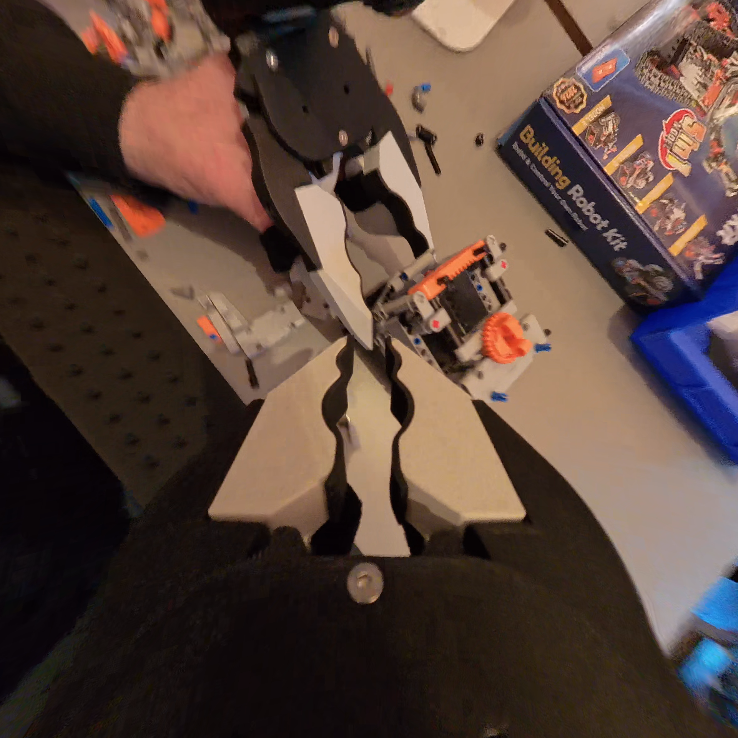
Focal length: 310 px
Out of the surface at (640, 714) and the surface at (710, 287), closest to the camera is the surface at (640, 714).
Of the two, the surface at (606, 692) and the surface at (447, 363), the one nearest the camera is the surface at (606, 692).
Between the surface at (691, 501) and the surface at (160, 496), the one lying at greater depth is the surface at (691, 501).
